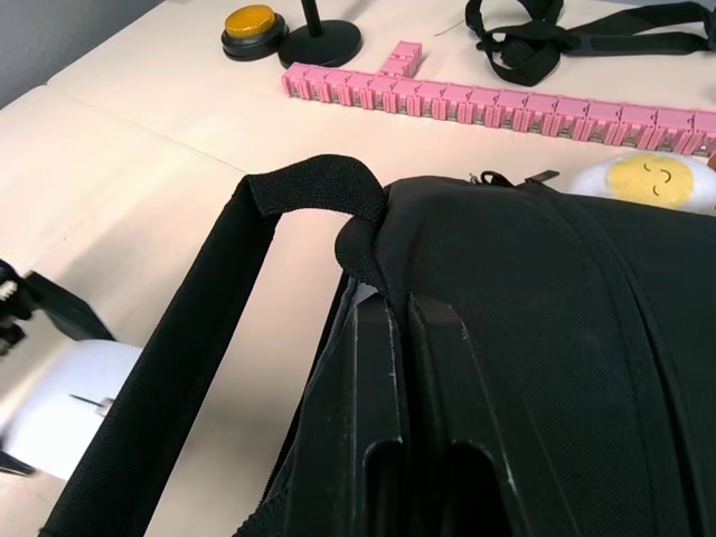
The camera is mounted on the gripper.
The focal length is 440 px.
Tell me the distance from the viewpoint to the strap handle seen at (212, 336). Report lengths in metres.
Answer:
Roughly 0.123 metres.
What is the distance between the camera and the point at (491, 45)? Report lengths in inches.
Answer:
I'd say 17.8 inches.
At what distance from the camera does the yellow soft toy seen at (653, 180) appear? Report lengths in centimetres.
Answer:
Maybe 26.4 centimetres.
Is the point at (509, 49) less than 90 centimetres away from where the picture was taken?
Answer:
yes
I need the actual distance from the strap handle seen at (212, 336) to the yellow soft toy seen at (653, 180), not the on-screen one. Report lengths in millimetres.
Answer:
Best guess: 272 millimetres.
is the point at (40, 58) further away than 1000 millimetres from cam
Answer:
no
